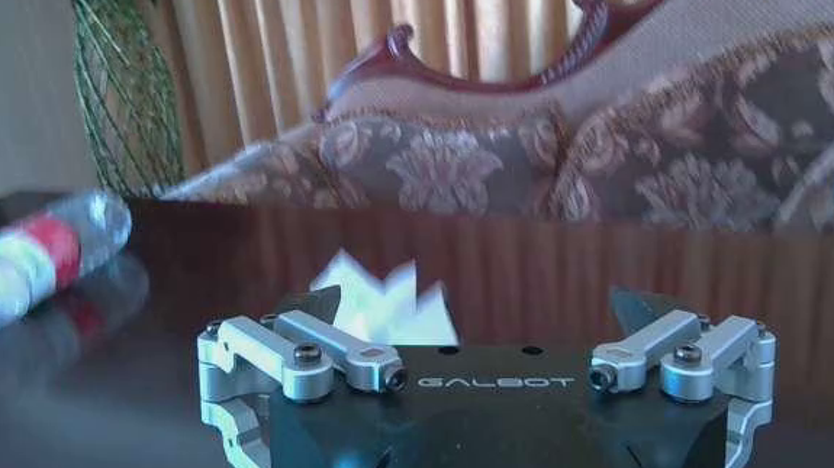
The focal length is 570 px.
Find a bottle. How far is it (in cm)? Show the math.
Pixel: (57, 245)
Endpoints: (26, 217), (69, 284)
Size in the image = sqrt((69 - 26)^2 + (284 - 217)^2) = 80 px
Physical size: about 6.7 cm
Depth = focal length * physical size / size in the image = 570 * 6.7 / 80 = 47.7 cm
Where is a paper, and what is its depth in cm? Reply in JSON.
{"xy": [379, 310], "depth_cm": 36.4}
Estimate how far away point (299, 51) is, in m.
2.507
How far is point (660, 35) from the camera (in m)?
1.513
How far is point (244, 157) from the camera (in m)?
1.575
